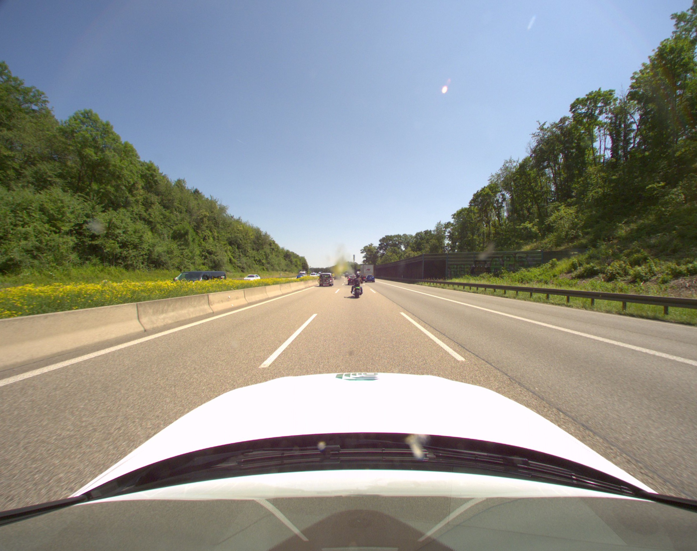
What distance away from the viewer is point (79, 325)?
224 inches

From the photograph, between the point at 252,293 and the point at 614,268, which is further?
the point at 614,268

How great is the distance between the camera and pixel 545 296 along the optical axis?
48.5 ft

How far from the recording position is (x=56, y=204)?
1176 inches

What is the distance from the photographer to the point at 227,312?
1101cm

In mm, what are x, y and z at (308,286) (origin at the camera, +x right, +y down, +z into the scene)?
(-5846, 1561, 34228)

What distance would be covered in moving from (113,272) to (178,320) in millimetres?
33988

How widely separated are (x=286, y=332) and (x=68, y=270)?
3503cm

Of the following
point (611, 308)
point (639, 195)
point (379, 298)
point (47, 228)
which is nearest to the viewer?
point (611, 308)

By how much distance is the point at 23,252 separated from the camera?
947 inches

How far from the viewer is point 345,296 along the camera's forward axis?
1904cm

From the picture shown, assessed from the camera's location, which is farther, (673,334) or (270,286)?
(270,286)

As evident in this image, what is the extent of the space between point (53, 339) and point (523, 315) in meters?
12.6

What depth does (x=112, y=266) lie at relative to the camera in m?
39.1

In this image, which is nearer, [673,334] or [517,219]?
[673,334]

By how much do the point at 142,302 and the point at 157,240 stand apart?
44.8m

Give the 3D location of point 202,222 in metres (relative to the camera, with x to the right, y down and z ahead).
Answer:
(-37.63, -12.58, 64.87)

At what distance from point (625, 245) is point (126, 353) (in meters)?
37.4

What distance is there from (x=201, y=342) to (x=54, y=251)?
35555mm

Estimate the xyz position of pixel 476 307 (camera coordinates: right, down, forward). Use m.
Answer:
(5.53, 1.49, 11.69)

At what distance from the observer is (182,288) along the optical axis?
9637mm

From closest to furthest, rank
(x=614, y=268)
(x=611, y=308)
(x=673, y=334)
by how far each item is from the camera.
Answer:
(x=673, y=334) → (x=611, y=308) → (x=614, y=268)

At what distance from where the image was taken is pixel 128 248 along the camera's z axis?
36104 mm
